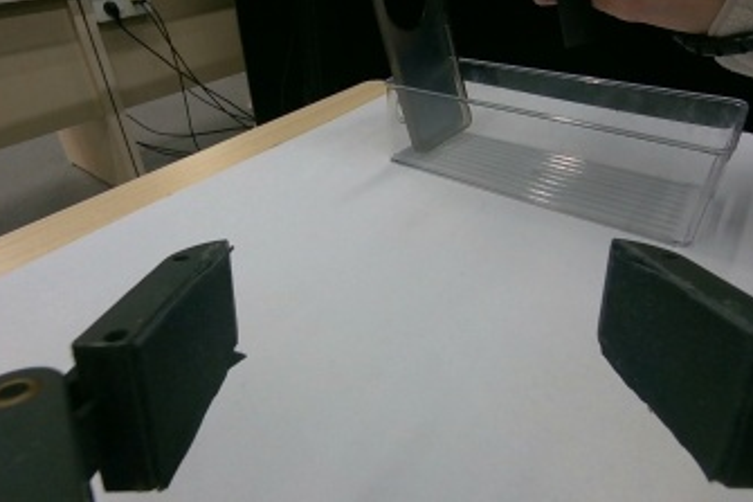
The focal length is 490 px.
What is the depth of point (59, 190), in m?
1.846
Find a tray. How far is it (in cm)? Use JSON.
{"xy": [621, 100], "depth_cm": 38.0}
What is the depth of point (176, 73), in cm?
163.9
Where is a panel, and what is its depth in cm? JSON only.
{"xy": [425, 68], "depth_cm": 41.9}
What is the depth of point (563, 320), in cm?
27.9
